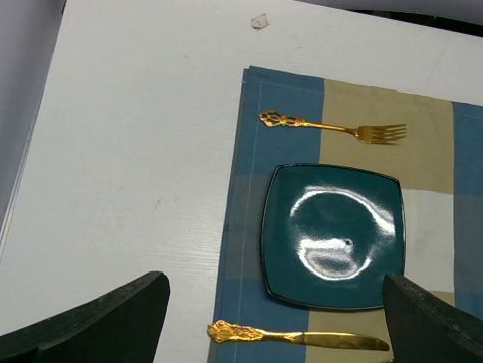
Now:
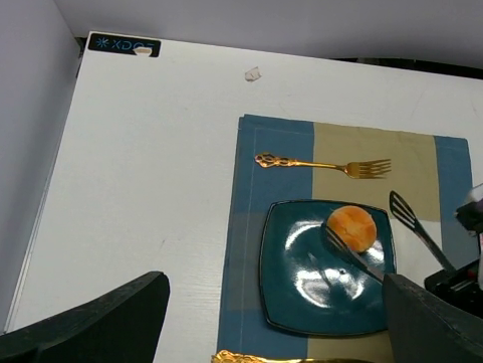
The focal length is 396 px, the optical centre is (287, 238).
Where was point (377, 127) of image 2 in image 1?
[392, 88]
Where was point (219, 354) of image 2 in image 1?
[215, 324]
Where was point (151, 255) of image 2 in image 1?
[144, 217]
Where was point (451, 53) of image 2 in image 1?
[476, 11]
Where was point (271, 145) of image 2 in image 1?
[278, 102]
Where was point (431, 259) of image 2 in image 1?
[442, 233]
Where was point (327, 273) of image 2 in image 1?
[333, 243]
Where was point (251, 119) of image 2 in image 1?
[257, 72]
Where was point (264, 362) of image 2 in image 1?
[263, 334]
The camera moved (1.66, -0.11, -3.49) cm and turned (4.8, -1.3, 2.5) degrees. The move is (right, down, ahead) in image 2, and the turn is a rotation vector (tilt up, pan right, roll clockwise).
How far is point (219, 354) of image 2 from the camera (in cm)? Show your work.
In image 1: (215, 324)
Lens distortion: small
Without the rotation = (215, 324) rotated by (-4.8, 1.3, -2.5) degrees = (227, 362)
Shift in x = 227 - 219 = 8 px, too small to triangulate
Depth by eye ≈ 49.7 cm
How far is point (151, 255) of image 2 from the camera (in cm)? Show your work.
In image 1: (144, 217)
Lens distortion: small
Without the rotation = (144, 217) rotated by (-4.8, 1.3, -2.5) degrees = (154, 256)
Shift in x = 154 - 151 = 3 px, too small to triangulate
Depth by eye ≈ 52.8 cm
